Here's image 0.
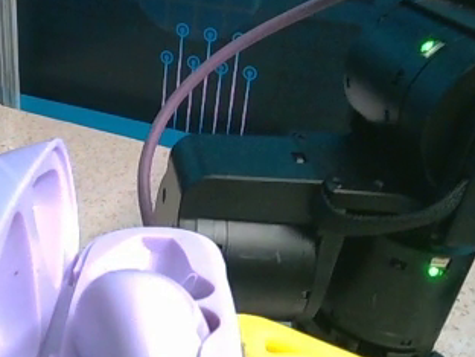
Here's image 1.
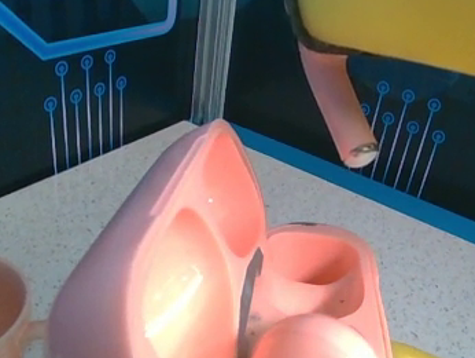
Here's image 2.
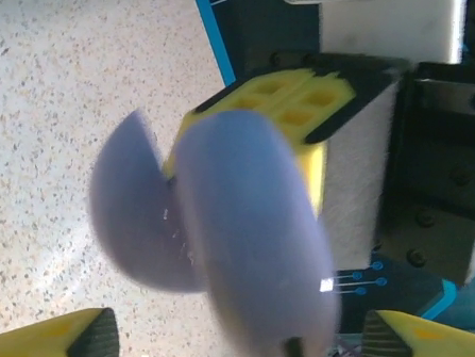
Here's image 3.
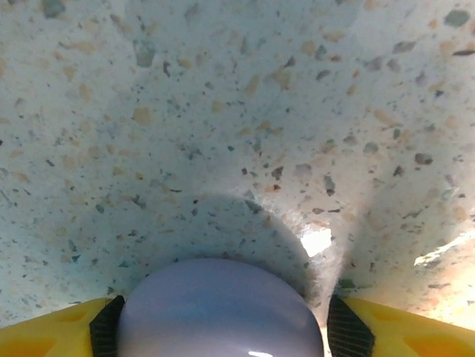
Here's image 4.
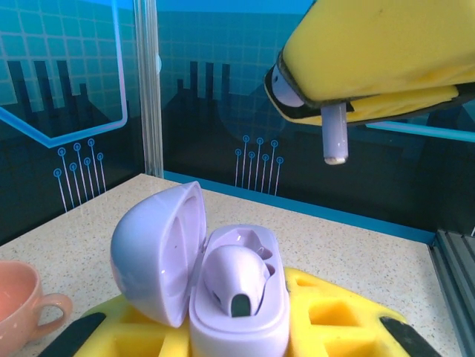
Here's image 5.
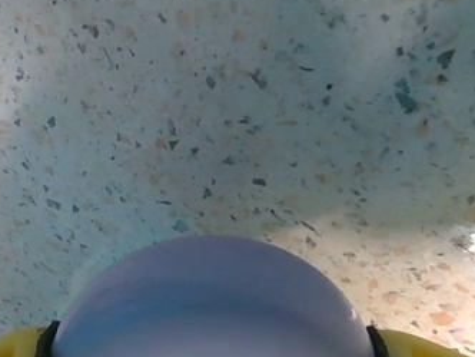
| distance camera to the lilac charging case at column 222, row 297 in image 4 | 65 millimetres |
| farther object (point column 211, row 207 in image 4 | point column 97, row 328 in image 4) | Point column 211, row 207 in image 4 |
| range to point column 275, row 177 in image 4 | 727 millimetres |
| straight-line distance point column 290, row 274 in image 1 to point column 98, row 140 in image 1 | 665 millimetres |
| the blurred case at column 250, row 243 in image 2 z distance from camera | 76 millimetres |
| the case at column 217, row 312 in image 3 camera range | 74 millimetres |
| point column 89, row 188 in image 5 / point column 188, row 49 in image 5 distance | 53 millimetres |
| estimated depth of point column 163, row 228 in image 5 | 135 millimetres |
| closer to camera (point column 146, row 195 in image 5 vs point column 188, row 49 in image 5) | Point column 188, row 49 in image 5 |
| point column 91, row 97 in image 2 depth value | 304 millimetres |
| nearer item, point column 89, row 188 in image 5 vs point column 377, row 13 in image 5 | Point column 377, row 13 in image 5 |
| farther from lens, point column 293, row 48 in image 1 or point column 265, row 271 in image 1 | Point column 293, row 48 in image 1 |
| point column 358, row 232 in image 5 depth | 111 millimetres |
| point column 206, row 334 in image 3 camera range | 74 millimetres |
